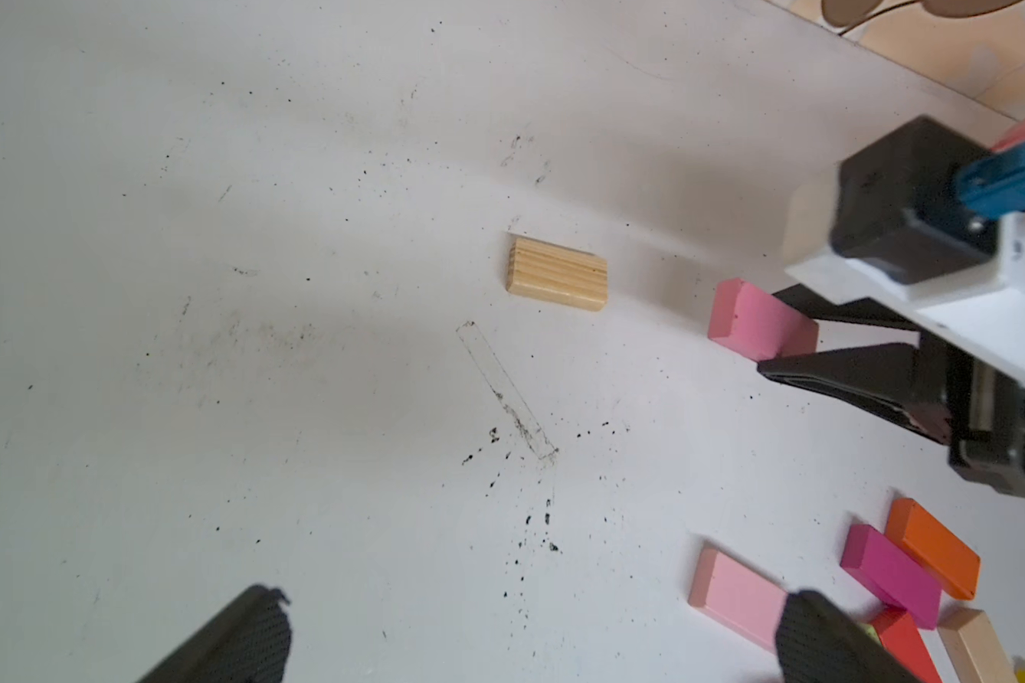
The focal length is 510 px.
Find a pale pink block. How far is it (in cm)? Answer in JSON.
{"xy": [735, 595], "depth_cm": 27.4}
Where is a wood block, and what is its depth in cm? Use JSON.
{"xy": [551, 272], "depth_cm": 30.5}
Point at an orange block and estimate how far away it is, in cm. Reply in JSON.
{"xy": [914, 527], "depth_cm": 32.6}
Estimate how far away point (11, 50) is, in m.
0.269
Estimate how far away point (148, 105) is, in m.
0.280
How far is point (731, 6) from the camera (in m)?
0.477
